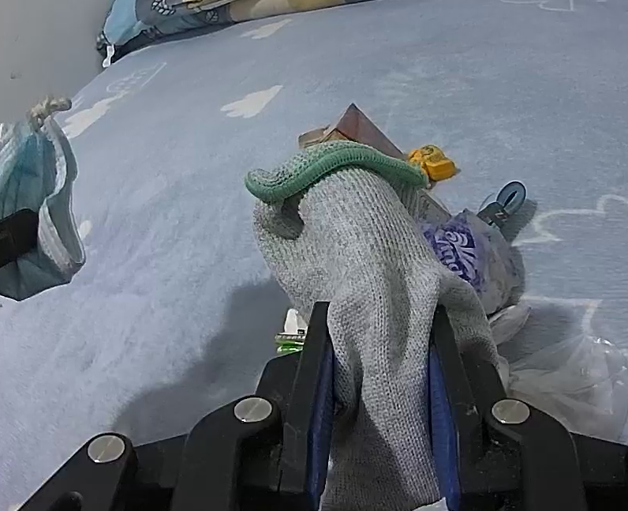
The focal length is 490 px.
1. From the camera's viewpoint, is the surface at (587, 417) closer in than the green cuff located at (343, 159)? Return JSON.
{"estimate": false}
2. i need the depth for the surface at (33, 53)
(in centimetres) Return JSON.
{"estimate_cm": 83.8}
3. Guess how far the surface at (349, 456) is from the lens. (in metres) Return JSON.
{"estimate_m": 0.103}
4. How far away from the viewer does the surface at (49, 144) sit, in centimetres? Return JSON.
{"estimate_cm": 20.6}
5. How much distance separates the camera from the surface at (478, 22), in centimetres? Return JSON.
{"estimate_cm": 56.5}
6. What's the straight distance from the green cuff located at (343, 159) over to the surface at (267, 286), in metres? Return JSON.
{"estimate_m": 0.212}
